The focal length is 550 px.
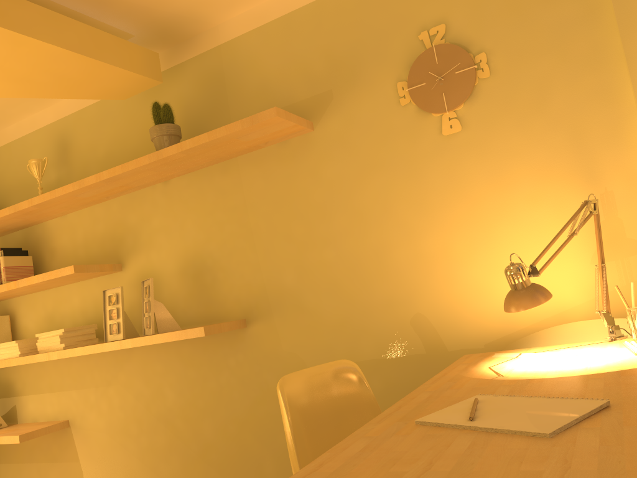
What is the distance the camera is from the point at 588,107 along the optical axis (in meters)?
1.91

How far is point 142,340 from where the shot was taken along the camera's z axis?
8.14 feet

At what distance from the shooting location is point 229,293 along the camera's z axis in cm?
263

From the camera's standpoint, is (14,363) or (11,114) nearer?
(14,363)

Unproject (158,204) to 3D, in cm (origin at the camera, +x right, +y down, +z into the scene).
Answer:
(-83, -18, 285)

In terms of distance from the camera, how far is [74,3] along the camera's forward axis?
7.63 ft

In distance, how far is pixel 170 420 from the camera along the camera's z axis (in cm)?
279

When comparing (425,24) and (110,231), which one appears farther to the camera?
(110,231)

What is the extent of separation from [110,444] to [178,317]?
0.86m

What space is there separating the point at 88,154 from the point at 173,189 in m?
0.67

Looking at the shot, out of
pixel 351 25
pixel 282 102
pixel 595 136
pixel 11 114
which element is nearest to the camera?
pixel 595 136

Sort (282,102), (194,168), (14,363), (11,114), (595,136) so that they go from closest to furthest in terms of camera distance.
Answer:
(595,136), (282,102), (194,168), (14,363), (11,114)

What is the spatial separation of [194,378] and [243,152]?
3.72 feet

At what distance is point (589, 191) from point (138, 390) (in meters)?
2.34

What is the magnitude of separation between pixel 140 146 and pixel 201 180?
18.4 inches

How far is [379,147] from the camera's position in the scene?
2.28 m

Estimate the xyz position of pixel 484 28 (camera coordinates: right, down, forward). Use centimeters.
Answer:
(63, -80, 208)

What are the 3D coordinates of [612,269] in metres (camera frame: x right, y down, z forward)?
(1.00, 0.10, 1.87)

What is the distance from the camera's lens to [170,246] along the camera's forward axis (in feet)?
9.23

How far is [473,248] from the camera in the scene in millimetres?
2091

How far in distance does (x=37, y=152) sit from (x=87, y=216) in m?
0.60

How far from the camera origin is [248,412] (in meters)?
2.57

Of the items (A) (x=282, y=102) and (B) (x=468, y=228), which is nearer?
(B) (x=468, y=228)
